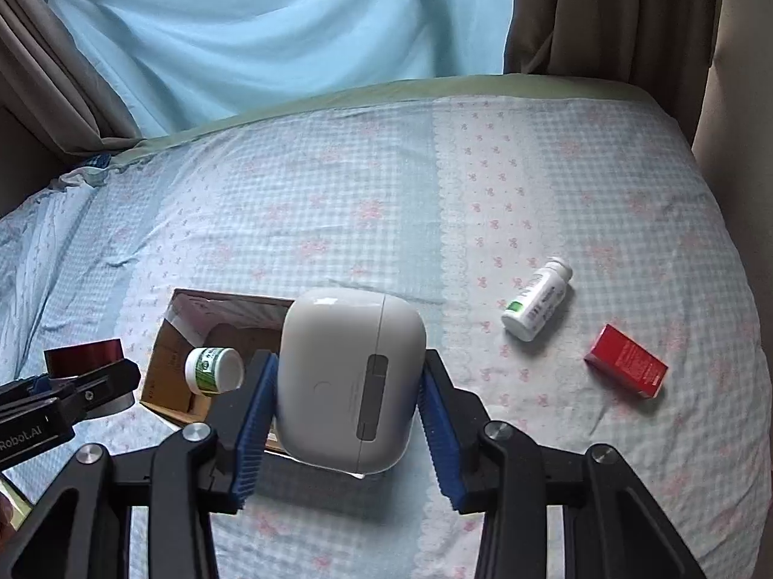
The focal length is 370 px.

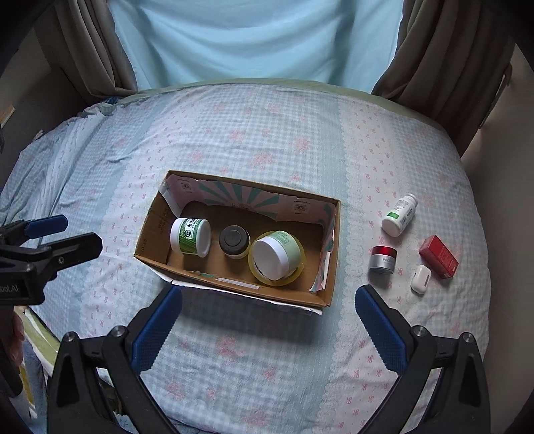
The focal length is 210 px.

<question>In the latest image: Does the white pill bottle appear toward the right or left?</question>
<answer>right</answer>
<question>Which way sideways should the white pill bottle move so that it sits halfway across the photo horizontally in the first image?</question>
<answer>left</answer>
